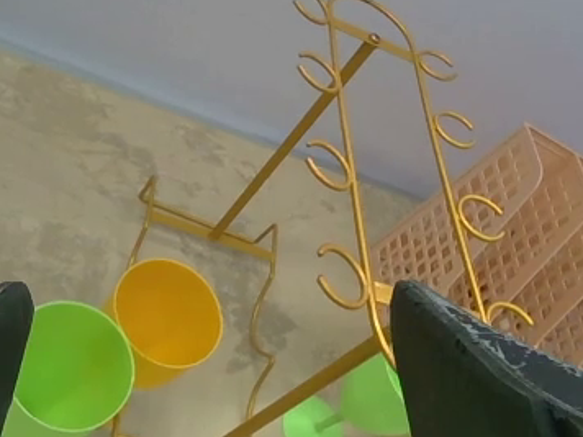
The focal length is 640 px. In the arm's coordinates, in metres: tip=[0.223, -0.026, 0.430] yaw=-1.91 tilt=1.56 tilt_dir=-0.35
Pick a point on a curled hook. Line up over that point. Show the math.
Curled hook: at (364, 288)
Where the gripper would land: below the image
Gap right in the image ~ 0.132 m
Gap up in the image ~ 0.093 m
Image right, in the arm's axes = (cos(yaw), sin(yaw)) = (cos(-1.91), sin(-1.91)) = (-0.333, -0.943)
Image up, in the arm's axes = (-sin(yaw), cos(yaw)) = (0.943, -0.333)
Move = gap right * image right + gap up * image up = 0.132 * (-0.333, -0.943) + 0.093 * (0.943, -0.333) = (0.044, -0.155) m
Goal = tip + move = (0.223, -0.026) + (0.044, -0.155) = (0.267, -0.181) m
Length of the move = sqrt(0.044**2 + (-0.155)**2) = 0.161 m
Lined up to begin with (within 0.02 m)? 0.161 >= 0.02, so no
